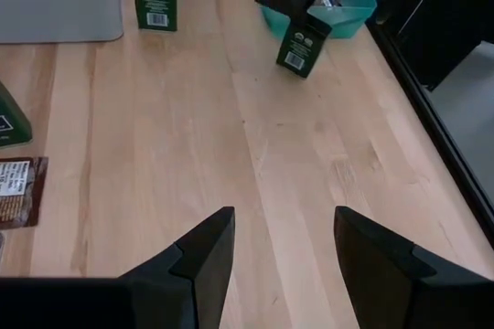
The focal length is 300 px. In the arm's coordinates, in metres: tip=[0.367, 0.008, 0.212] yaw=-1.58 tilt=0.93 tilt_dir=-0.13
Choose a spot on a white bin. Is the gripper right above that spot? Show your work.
White bin: pixel (5, 21)
Spot straight below the gripper: (234, 300)
Error right in the picture ≈ -0.300 m
Error up in the picture ≈ 0.298 m
Picture right, in the arm's axes = (cos(yaw), sin(yaw)) = (cos(-1.58), sin(-1.58)) = (-0.009, -1.000)
Picture up, in the arm's axes = (-sin(yaw), cos(yaw)) = (1.000, -0.009)
Move = error right * picture right + error up * picture up = -0.300 * (-0.009, -1.000) + 0.298 * (1.000, -0.009) = (0.301, 0.297) m
Target = tip + move = (0.367, 0.008) + (0.301, 0.297) = (0.668, 0.305) m
Distance to move = sqrt(0.301^2 + 0.297^2) = 0.423 m
Lined up (within 0.02 m)? 0.423 >= 0.02, so no
